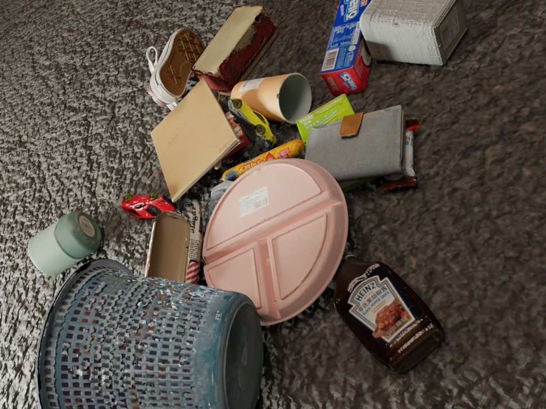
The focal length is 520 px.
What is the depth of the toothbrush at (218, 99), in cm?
88.4
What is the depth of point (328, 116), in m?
0.733
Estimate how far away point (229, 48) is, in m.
0.942
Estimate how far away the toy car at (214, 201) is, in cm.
80.0
